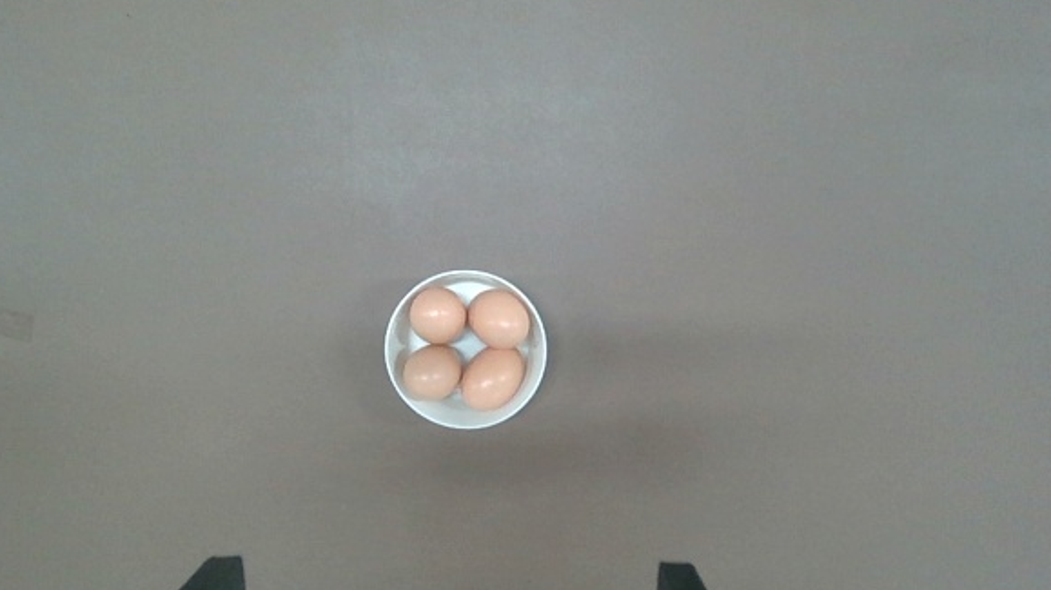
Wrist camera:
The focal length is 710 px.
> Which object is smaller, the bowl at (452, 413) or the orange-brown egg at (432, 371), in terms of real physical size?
The orange-brown egg
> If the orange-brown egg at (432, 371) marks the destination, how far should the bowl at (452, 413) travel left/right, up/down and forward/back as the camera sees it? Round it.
1 centimeter left, 3 centimeters up, 2 centimeters back
